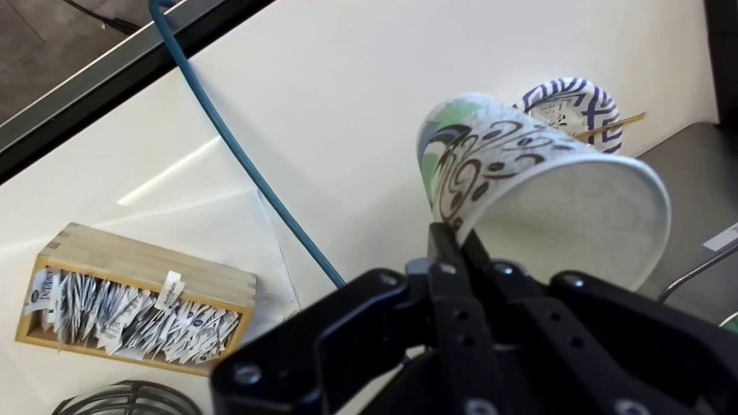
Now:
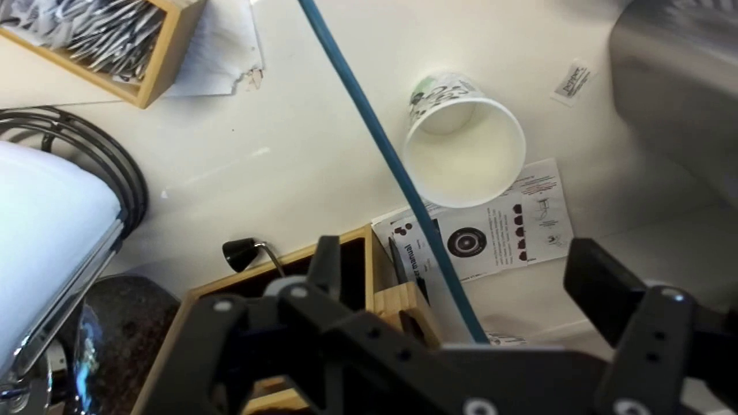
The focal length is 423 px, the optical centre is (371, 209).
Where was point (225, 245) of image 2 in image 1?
out of view
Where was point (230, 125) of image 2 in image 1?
hidden
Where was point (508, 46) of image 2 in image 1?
hidden
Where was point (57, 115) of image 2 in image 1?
[130, 386]
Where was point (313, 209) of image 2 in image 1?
hidden
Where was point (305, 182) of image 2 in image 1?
hidden
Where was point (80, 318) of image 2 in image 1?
out of view
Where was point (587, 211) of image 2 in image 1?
hidden
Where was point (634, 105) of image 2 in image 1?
hidden
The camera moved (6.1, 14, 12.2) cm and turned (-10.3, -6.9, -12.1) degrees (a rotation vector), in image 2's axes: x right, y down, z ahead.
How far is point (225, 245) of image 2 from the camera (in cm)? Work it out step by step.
In image 1: out of view, so can't triangulate
Depth by eye ≈ 47.5 cm
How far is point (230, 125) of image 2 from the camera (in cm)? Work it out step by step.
In image 1: hidden, so can't triangulate
Depth by eye ≈ 40.8 cm
